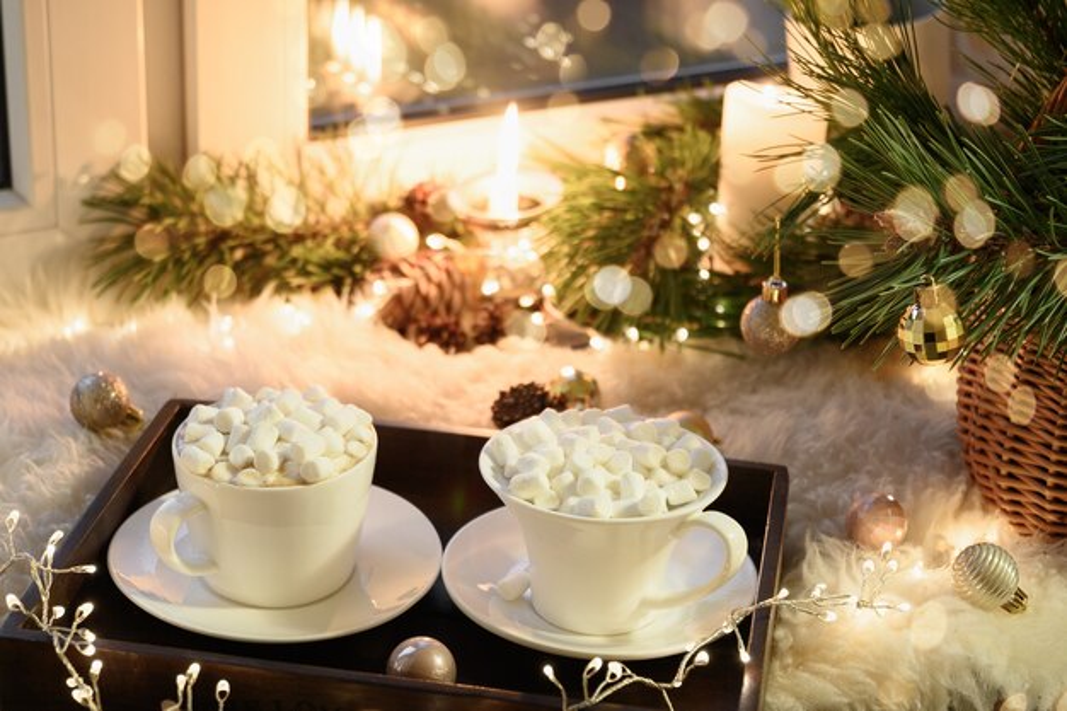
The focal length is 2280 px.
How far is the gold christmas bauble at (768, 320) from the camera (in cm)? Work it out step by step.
Endpoints: (769, 277), (769, 356)
True span ~ 4.0 cm
Span in the image = 356 - 277 = 79 px
Depth = focal length * true span / span in the image = 2280 * 4.0 / 79 = 115.4 cm
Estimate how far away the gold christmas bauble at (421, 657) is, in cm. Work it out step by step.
Endpoints: (387, 660), (457, 671)
True span ~ 2.9 cm
Span in the image = sqrt((457 - 387)**2 + (671 - 660)**2) = 71 px
Depth = focal length * true span / span in the image = 2280 * 2.9 / 71 = 93.1 cm
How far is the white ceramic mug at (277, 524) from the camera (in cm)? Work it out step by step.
Endpoints: (151, 518), (365, 518)
True span ~ 9.3 cm
Span in the image = 365 - 151 = 214 px
Depth = focal length * true span / span in the image = 2280 * 9.3 / 214 = 99.1 cm
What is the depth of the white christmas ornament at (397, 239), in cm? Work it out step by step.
Endpoints: (367, 236), (420, 236)
True span ~ 3.1 cm
Span in the image = 420 - 367 = 53 px
Depth = focal length * true span / span in the image = 2280 * 3.1 / 53 = 133.4 cm
